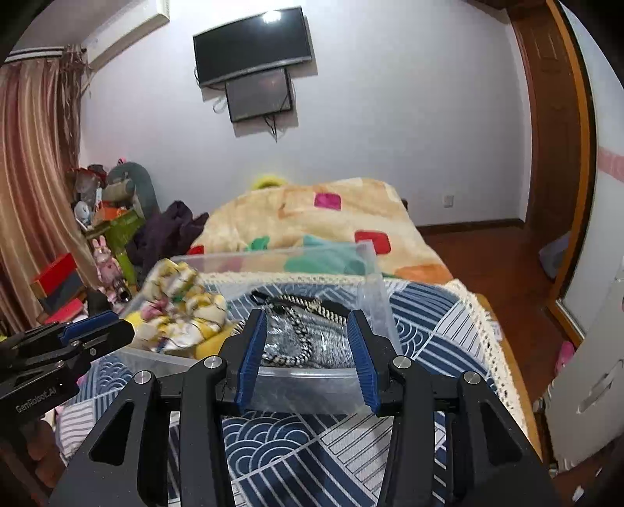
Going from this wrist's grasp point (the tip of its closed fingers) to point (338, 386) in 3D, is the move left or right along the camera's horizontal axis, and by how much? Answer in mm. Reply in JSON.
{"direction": "right", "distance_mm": 19}

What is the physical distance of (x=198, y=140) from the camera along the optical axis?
1.374 metres

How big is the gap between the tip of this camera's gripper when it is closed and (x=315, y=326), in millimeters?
40

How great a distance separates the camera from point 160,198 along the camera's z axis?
5.194 ft

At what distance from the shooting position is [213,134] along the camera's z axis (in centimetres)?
135.8

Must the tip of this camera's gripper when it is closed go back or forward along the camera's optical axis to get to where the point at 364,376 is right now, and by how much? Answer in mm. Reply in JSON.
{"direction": "back", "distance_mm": 47}

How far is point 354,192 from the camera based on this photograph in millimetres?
780

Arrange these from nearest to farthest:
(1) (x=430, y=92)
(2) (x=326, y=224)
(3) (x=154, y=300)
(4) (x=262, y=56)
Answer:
(3) (x=154, y=300), (2) (x=326, y=224), (4) (x=262, y=56), (1) (x=430, y=92)

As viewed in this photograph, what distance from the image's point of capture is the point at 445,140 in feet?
4.253

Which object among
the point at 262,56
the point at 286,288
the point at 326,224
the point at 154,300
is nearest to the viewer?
the point at 154,300

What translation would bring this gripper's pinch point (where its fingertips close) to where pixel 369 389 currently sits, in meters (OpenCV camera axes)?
(0.021, 0.008, -0.057)

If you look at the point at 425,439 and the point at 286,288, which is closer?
the point at 425,439

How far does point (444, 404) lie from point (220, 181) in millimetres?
1700

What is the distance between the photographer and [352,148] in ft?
4.556

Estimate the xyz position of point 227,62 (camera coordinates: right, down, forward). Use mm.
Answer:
(-478, -1205, 1054)

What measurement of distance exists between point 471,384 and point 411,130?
1642 millimetres

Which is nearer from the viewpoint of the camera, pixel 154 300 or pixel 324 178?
pixel 154 300

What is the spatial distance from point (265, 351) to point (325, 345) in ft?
0.132

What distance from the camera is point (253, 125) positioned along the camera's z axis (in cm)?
133.5

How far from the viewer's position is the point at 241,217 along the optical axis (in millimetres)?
768

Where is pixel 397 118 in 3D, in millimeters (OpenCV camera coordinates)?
(588, -898, 1264)

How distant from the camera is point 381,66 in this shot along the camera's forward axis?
3.568 feet

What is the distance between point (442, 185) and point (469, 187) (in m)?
0.256

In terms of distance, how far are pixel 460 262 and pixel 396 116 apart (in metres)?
1.016

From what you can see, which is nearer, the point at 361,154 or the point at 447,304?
the point at 447,304

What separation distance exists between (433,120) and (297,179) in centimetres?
101.9

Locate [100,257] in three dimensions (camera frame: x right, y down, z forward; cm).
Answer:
(-95.4, -1.1, 82.4)
